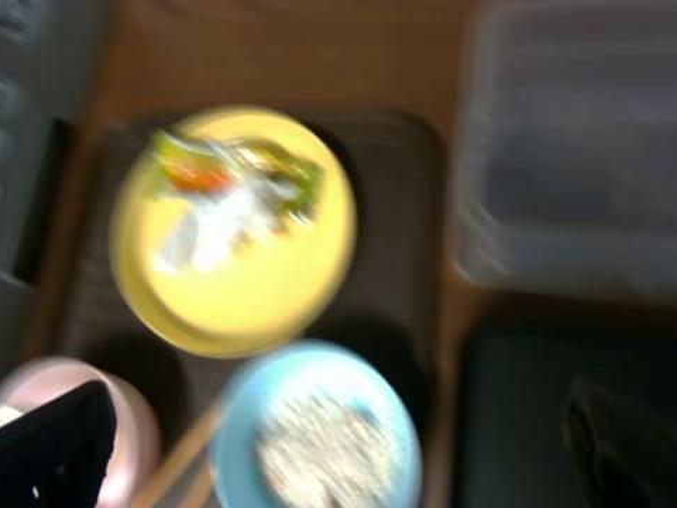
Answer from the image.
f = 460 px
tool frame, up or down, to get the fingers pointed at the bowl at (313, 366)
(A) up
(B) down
B

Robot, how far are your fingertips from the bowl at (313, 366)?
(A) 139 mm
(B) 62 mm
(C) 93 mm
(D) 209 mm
D

